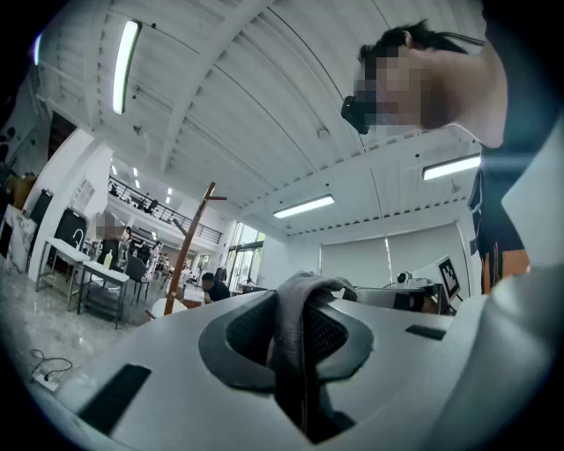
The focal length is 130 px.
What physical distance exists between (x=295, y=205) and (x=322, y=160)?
2.793 feet

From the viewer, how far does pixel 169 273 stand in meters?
3.338

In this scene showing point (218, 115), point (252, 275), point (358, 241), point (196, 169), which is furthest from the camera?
point (252, 275)

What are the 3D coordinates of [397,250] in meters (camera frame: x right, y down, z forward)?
(2.664, 0.604, 2.540)

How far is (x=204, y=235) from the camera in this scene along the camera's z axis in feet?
15.520

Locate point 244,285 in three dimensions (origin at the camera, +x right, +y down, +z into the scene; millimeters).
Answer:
(-1235, 1937, 3913)

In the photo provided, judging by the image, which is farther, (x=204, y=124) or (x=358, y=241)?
(x=358, y=241)

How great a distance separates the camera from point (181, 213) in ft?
16.411

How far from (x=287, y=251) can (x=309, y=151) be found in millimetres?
3241

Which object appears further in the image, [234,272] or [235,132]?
[234,272]

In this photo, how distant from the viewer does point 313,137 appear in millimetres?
1464

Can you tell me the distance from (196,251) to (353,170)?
6163mm

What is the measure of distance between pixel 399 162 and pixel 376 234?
1.880 m

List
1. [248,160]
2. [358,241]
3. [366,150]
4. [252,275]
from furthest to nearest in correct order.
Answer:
[252,275] → [358,241] → [248,160] → [366,150]

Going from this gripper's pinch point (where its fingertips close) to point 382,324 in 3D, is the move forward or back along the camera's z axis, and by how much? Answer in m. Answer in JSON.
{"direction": "back", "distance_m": 0.062}

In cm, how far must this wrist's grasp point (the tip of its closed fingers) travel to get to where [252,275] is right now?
500.9

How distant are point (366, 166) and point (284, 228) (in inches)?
112.66

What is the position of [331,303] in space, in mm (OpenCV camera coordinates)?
(32, 52, 77)

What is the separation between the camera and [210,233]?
4.878 m

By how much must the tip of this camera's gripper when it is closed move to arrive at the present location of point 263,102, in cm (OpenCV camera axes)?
(-22.0, -138.1, 102.0)

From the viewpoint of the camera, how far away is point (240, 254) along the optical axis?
16.236 feet

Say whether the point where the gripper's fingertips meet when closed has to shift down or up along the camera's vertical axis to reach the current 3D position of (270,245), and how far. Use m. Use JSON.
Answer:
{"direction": "down", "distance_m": 0.688}

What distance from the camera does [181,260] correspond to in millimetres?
482

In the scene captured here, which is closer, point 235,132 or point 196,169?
point 235,132

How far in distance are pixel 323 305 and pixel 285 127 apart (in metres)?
1.787

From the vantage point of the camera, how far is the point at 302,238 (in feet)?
13.536

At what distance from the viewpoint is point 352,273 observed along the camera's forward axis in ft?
10.001
